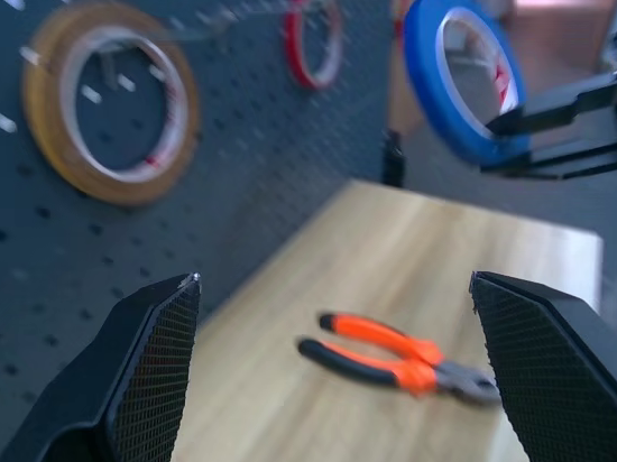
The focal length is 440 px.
Give me the range from the camera to the point at (80,18). I need it in centimetres.
Approximately 21.0 centimetres.
I'm checking: the point at (605,144) further than 60 centimetres from the camera? Answer yes or no.
No.
For this photo, is the point at (289,163) or the point at (145,396) closer to the camera?
The point at (145,396) is closer to the camera.
Could you estimate how far the point at (183,209) is from the camera in centimetres?
Around 31.1 centimetres.
how far away is the point at (288,204) from the camera in this shot
I need it in centimetres.
Close to 44.7 centimetres.
